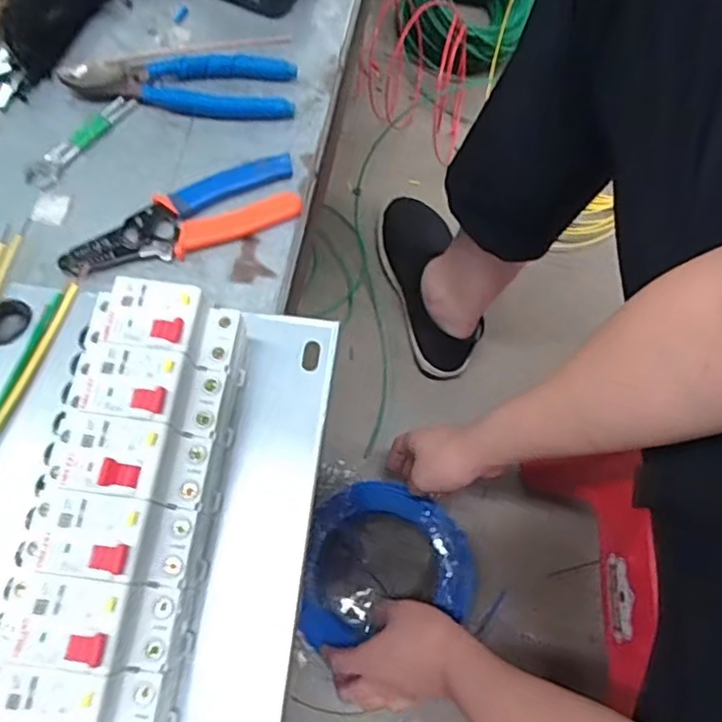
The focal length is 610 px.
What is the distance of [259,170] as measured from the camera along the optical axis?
425mm

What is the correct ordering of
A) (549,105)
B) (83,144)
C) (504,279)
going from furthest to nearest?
(504,279) > (549,105) > (83,144)

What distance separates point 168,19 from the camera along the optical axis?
0.49 meters

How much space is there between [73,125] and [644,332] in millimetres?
422

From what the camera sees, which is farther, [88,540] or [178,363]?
[178,363]

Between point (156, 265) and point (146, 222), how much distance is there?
32 millimetres

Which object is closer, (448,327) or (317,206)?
(317,206)

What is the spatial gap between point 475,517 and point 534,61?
1.751 ft

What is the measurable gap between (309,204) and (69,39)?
229 millimetres

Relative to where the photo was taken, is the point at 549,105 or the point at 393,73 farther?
the point at 393,73

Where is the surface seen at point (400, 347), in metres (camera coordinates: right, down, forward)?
(0.056, -0.019, 0.867)

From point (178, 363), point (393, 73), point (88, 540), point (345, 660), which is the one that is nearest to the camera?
point (88, 540)

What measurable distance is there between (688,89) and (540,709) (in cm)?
45.1

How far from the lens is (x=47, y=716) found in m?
0.25

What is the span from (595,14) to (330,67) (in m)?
0.20

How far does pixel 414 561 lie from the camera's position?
0.77 metres

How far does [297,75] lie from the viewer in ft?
1.53

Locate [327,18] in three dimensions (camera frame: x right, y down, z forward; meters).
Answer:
(-0.026, -0.272, 0.489)

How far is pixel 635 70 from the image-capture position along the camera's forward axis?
1.532ft

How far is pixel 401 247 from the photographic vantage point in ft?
3.01

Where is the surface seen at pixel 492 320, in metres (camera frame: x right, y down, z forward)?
(0.194, -0.060, 0.907)

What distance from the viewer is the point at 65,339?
0.38 metres

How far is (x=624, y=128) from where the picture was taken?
1.643 feet
